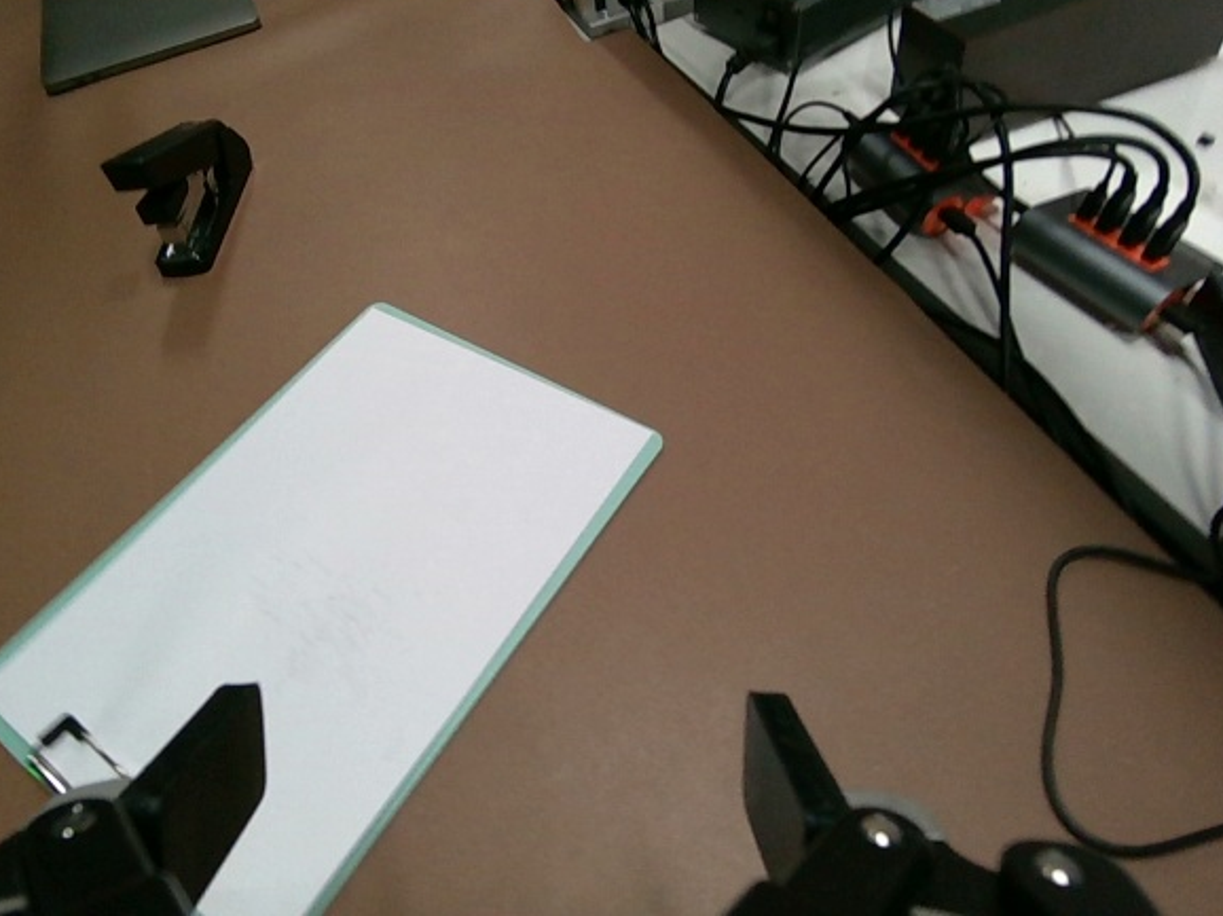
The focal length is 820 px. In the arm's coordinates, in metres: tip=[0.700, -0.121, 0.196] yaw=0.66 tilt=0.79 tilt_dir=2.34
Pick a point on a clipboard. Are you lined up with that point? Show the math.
Clipboard: at (360, 555)
Going straight down, the gripper lands at: (593, 878)
Offset right in the picture ≈ -0.114 m
Offset up in the picture ≈ 0.150 m
Picture right, in the arm's axes = (cos(yaw), sin(yaw)) = (cos(0.66), sin(0.66)) = (0.790, 0.613)
Picture up, in the arm's axes = (-sin(yaw), cos(yaw)) = (-0.613, 0.790)
Move = offset right × picture right + offset up × picture up = -0.114 × (0.790, 0.613) + 0.150 × (-0.613, 0.790) = (-0.182, 0.049) m
Goal = tip + move = (0.700, -0.121) + (-0.182, 0.049) = (0.518, -0.072) m
Distance to move = √((-0.182)² + 0.049²) = 0.188 m
Lined up (within 0.02 m)? 0.188 ≥ 0.02, so no
